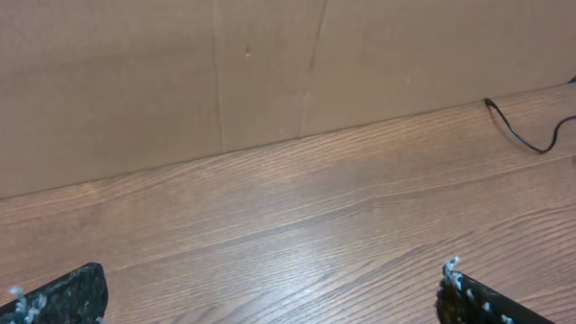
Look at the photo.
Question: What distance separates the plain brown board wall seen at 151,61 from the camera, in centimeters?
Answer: 41.9 centimetres.

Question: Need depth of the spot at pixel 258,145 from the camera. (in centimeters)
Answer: 64.8 centimetres.

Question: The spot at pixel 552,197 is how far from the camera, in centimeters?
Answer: 64.9 centimetres.

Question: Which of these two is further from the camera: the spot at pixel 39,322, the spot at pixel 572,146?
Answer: The spot at pixel 572,146.

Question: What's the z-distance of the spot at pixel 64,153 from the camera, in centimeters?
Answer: 50.7 centimetres.

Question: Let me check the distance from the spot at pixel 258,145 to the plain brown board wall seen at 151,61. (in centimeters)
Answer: 27.3 centimetres.

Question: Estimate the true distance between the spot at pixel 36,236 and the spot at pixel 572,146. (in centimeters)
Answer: 102.0 centimetres.

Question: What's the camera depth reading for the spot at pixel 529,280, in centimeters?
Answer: 56.0 centimetres.

